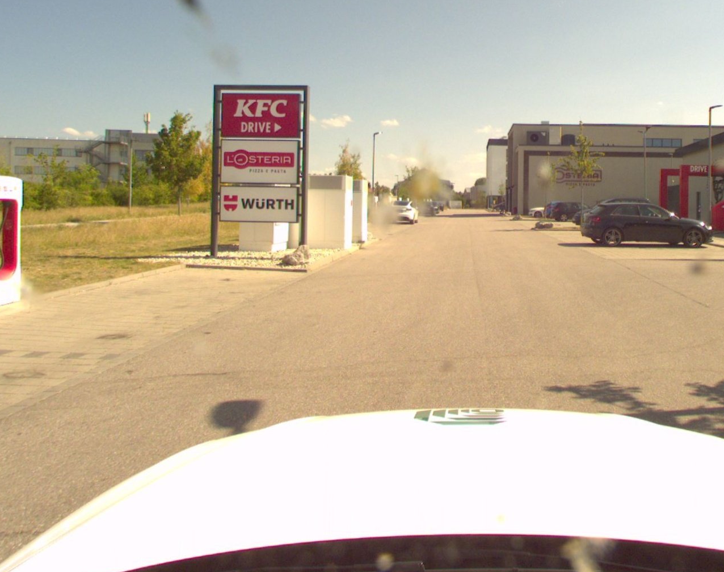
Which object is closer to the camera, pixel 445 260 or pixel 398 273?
pixel 398 273

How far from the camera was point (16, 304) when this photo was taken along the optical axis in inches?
332

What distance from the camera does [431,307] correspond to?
8.09m

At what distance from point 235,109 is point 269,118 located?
2.91ft

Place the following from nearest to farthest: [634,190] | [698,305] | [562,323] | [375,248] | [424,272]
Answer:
[562,323]
[698,305]
[424,272]
[375,248]
[634,190]

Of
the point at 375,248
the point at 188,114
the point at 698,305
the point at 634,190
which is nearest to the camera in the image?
the point at 698,305

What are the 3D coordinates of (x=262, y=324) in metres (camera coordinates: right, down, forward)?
(-1.21, 0.44, 7.51)

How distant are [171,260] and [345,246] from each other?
5255mm

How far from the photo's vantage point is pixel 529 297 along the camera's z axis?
8.68 meters

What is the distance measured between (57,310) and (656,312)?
27.2 feet

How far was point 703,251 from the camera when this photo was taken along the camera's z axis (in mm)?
14685

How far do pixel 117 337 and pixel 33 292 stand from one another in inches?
141

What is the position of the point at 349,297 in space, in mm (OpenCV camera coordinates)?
(-154, 156, 9370)

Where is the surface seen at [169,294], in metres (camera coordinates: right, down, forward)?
(-3.13, 0.07, 10.00)

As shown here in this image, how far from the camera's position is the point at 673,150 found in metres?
48.3

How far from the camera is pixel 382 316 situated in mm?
7625

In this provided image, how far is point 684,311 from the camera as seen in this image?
7.04 meters

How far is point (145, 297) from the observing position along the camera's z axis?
973 centimetres

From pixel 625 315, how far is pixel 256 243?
11.3m

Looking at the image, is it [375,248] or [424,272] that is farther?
[375,248]

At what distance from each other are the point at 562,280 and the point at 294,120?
25.4ft

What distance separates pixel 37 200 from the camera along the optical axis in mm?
39829
